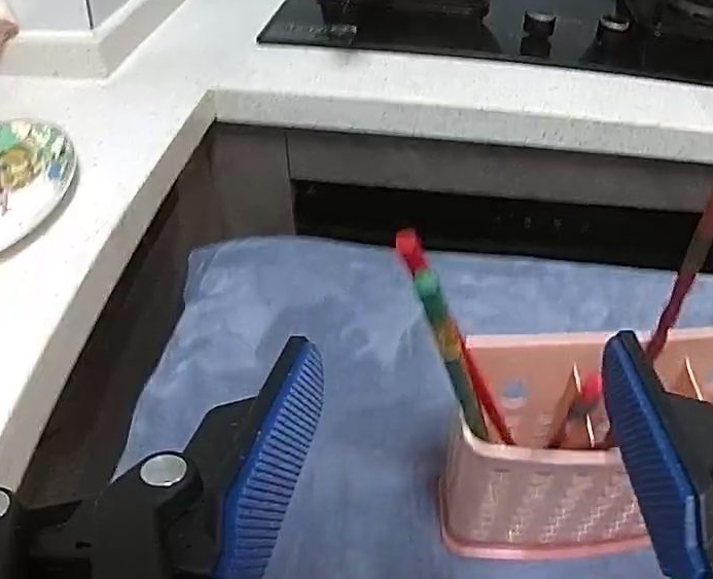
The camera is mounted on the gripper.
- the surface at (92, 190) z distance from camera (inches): 20.1
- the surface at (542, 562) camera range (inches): 13.9
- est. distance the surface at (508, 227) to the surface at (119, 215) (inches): 17.3
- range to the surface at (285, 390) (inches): 4.3
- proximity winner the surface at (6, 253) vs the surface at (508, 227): surface at (6, 253)
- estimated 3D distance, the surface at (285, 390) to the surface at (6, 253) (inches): 17.4
